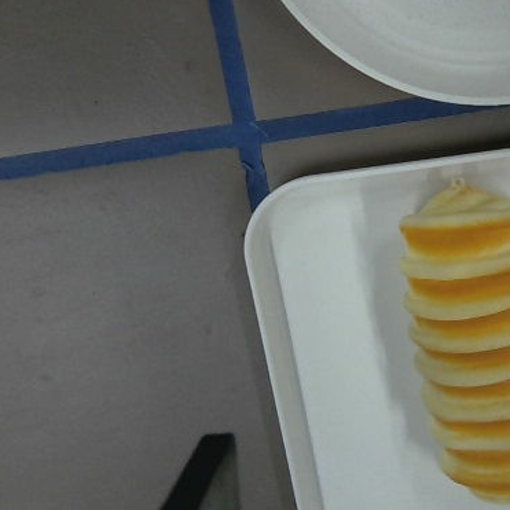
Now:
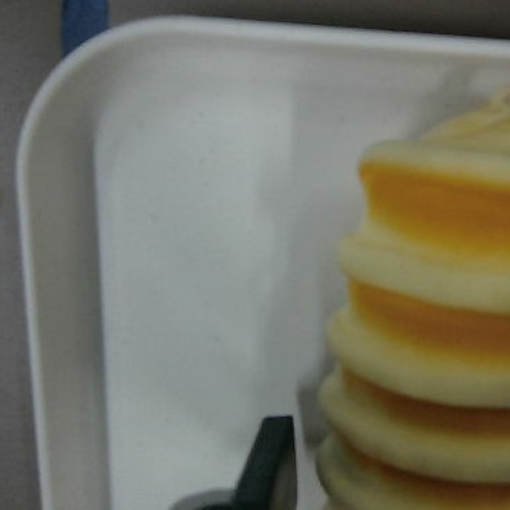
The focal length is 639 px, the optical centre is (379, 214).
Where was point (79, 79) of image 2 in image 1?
[265, 211]
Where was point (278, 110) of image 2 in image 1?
[353, 203]
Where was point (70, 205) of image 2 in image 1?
[266, 266]
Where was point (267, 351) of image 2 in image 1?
[369, 315]
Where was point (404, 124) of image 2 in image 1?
[413, 197]
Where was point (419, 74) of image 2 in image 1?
[415, 174]
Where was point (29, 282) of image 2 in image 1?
[258, 305]
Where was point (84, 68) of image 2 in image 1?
[267, 206]
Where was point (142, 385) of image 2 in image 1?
[312, 344]
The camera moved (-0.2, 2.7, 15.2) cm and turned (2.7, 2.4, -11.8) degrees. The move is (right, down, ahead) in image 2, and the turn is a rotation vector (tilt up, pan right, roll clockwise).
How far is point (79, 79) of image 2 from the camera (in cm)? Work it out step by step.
In image 1: (265, 211)
Lens distortion: small
With the camera's turn undone = (265, 211) rotated by (-2.7, -2.4, 11.8) degrees = (237, 215)
Parallax in x = 237 - 79 = 158 px
Pixels from centre = 237 - 379 = -142 px
Depth = (focal length * move right - pixels from centre * move ahead) / parallax = (639 * (-0.2) - (-142) * 15.2) / 158 = (-127.8 - (-2158.4)) / 158 = 2030.6 / 158 = 12.9 cm
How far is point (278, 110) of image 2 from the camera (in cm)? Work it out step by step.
In image 1: (353, 203)
Lens distortion: small
With the camera's turn undone = (353, 203) rotated by (-2.7, -2.4, 11.8) degrees = (326, 225)
Parallax in y = 225 - 110 = 115 px
Pixels from centre = 225 - 214 = 11 px
Depth = (focal length * move down - pixels from centre * move ahead) / parallax = (639 * 2.7 - 11 * 15.2) / 115 = (1725.3 - 167.2) / 115 = 1558.1 / 115 = 13.5 cm
